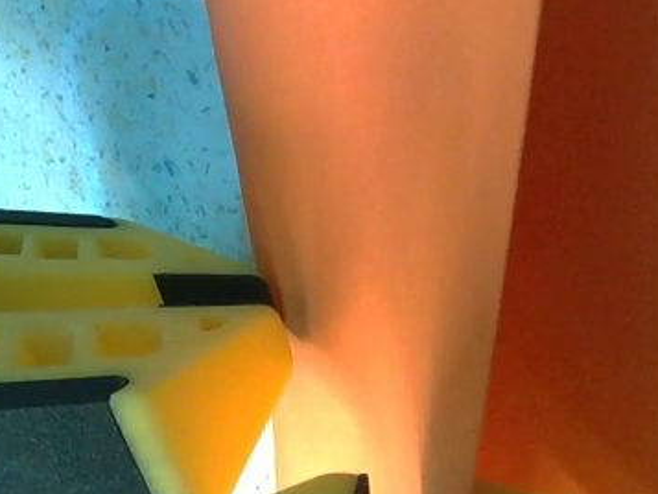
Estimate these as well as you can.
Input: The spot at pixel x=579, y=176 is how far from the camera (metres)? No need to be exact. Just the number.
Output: 0.08
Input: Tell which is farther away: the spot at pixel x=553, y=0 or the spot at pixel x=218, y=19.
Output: spot at pixel x=218, y=19
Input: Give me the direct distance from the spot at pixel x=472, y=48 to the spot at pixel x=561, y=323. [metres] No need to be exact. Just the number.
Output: 0.04
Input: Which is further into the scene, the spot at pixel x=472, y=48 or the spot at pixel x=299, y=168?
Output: spot at pixel x=299, y=168
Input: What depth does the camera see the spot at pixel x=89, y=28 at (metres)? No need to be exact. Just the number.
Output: 0.18
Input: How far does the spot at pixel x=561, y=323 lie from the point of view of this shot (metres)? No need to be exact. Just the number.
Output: 0.09
